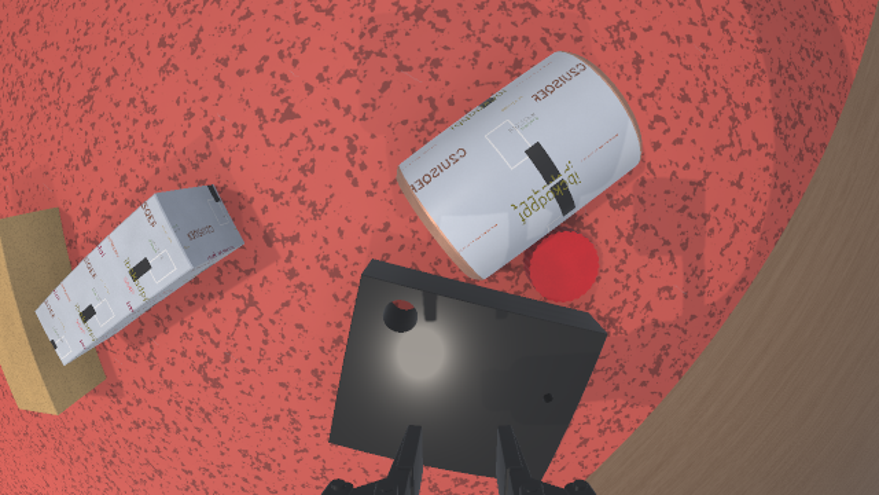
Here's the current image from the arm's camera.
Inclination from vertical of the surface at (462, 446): 90°
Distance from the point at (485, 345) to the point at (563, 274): 63 mm
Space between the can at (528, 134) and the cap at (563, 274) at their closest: 11 mm
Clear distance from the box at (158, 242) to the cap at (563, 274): 181 mm
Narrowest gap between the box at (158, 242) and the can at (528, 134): 115 mm
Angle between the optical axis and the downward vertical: 12°
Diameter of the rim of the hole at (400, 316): 19 mm
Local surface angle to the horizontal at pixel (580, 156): 14°
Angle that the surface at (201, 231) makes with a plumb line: 0°
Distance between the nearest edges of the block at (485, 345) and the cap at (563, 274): 7 mm
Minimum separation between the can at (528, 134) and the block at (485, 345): 15 mm
